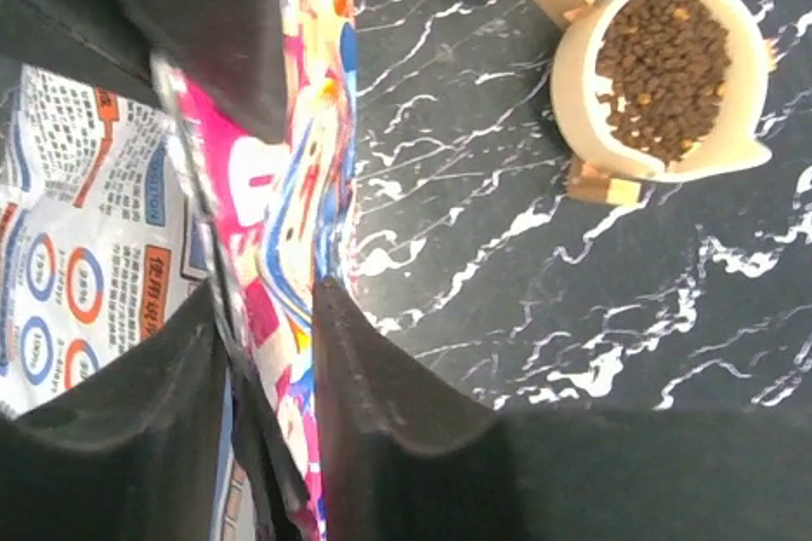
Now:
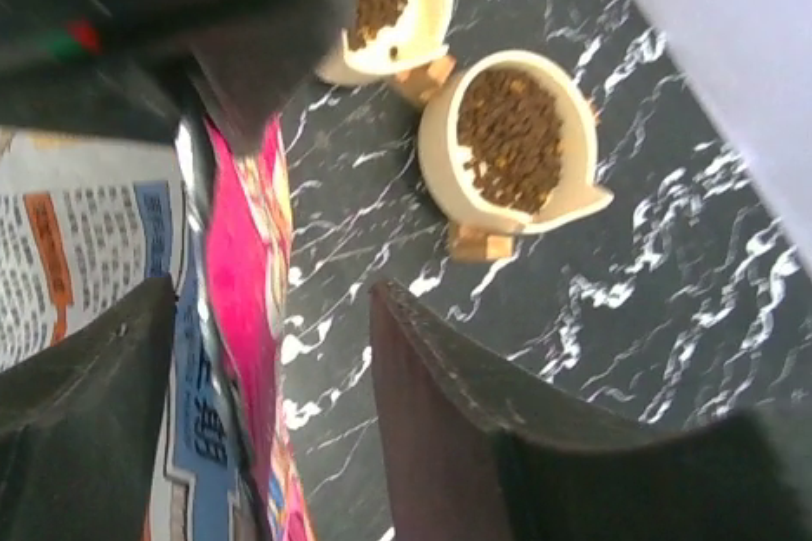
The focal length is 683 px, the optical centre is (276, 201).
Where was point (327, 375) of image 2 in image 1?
[412, 294]
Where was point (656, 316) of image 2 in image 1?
[801, 295]
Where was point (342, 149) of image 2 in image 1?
[466, 65]
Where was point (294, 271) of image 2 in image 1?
[393, 186]
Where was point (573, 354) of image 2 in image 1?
[689, 319]
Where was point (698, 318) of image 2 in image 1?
out of view
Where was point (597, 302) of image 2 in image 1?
[731, 268]
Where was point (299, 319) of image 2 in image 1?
[391, 234]
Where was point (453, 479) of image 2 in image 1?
on the gripper
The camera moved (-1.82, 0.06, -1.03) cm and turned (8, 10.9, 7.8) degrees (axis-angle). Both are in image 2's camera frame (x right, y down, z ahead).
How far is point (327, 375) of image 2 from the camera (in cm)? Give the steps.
In image 1: (412, 294)
Lens distortion: small
With the camera's turn undone = (412, 294) rotated by (-8, -10.9, -7.8) degrees = (300, 380)
Disparity in x = 300 - 327 = -27 px
Pixels from centre = 300 - 276 = 24 px
Depth = (focal length * move right - pixels from centre * move ahead) / disparity = (683 * (-1.82) - 24 * (-1.03)) / (-27) = (-1243.06 - (-24.72)) / (-27) = -1218.34 / (-27) = 45.1 cm
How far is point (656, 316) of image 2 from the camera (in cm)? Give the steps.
In image 1: (801, 295)
Lens distortion: too large to triangulate
Estimated depth ~ 57.5 cm
